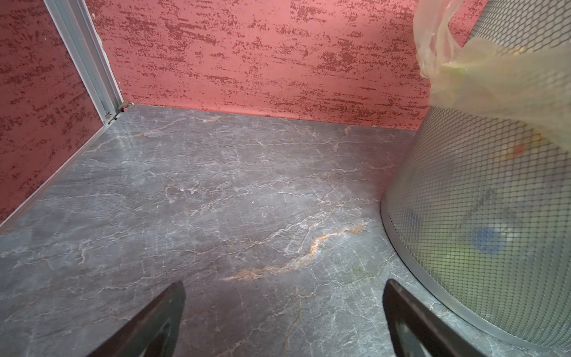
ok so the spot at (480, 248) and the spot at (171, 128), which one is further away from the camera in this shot the spot at (171, 128)
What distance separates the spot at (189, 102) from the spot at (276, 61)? approx. 19.6 cm
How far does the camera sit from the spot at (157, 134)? approx. 32.8 cm
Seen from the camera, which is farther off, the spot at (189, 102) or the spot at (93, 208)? the spot at (189, 102)
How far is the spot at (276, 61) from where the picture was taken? approx. 37.9 cm
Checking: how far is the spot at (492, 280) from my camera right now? approx. 16.0 cm
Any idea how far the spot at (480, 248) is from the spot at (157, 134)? approx. 41.7 cm
